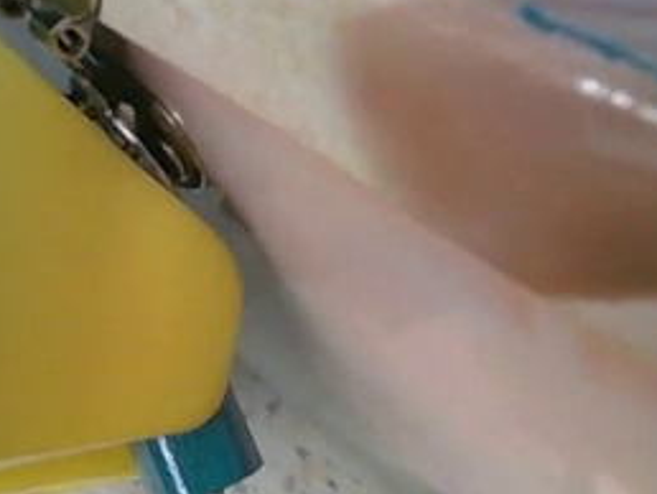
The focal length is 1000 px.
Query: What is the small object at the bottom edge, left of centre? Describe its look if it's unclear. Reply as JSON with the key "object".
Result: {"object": "a shiny teal piece with straight edges"}
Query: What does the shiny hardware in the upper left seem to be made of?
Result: It seems to be made of metal.
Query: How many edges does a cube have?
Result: Twelve edges
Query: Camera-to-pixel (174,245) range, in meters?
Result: 0.083 m
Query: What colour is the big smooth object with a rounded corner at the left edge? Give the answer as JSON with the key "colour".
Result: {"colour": "yellow"}
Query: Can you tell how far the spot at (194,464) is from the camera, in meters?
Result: 0.087 m
